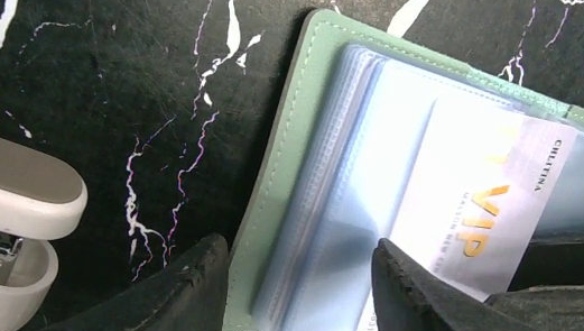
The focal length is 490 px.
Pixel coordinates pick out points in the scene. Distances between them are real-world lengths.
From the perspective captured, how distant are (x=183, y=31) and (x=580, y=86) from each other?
0.461 feet

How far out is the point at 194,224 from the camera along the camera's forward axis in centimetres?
14.5

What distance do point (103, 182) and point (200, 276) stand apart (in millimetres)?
44

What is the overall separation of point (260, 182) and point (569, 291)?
96 mm

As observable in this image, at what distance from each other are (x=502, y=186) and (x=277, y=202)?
73mm

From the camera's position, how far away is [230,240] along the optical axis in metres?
0.151

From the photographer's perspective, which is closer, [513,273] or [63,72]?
[63,72]

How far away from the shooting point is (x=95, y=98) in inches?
4.89

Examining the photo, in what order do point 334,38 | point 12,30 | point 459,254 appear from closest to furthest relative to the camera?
point 12,30
point 334,38
point 459,254

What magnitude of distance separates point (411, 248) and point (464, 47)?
0.066 meters

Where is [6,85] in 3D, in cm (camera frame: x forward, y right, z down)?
(11.7, -6.8, -1.9)

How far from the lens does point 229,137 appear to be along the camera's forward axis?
13.9 cm

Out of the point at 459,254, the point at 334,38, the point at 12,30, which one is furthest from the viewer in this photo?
the point at 459,254

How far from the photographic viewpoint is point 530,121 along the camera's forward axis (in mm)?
149

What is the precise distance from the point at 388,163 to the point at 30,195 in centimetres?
9.3

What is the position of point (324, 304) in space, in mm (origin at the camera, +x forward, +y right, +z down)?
(158, 11, 46)

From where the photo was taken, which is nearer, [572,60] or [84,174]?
[84,174]

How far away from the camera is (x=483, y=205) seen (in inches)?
6.13

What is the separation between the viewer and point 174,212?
0.465ft

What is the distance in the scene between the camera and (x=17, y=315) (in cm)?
11.1

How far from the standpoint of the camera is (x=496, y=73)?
16.0cm

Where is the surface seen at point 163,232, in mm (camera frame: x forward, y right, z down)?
(143, -38, 20)

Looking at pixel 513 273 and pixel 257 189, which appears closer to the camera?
pixel 257 189
